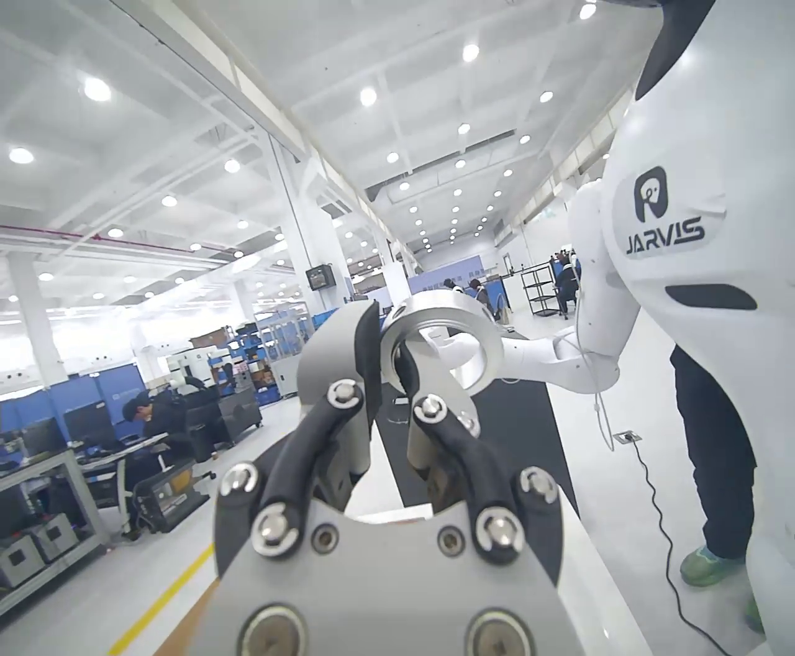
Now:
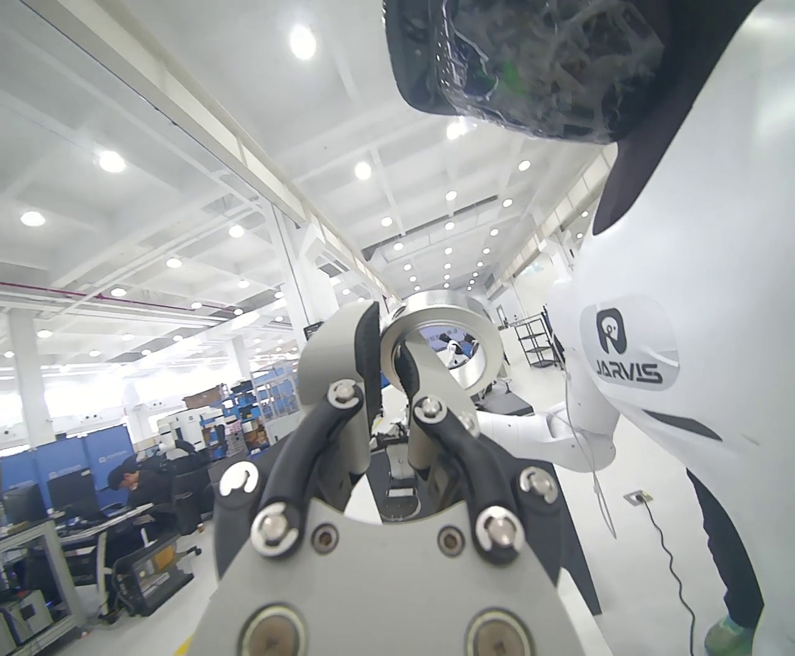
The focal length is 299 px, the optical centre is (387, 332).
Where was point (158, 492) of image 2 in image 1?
[172, 423]
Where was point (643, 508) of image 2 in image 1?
[631, 446]
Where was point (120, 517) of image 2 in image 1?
[137, 445]
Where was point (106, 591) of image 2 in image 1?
[128, 511]
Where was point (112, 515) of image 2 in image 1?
[129, 444]
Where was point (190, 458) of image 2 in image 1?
[200, 393]
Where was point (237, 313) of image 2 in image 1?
[237, 255]
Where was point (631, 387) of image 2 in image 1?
[666, 254]
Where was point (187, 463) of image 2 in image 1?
[198, 398]
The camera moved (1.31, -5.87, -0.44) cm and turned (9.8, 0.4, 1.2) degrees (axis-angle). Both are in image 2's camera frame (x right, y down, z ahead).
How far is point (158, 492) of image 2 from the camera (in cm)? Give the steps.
In image 1: (172, 423)
Lens distortion: too large to triangulate
Estimated depth ~ 265.8 cm
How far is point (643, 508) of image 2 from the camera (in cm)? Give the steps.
In image 1: (631, 446)
Lens distortion: too large to triangulate
Estimated depth ~ 156.8 cm
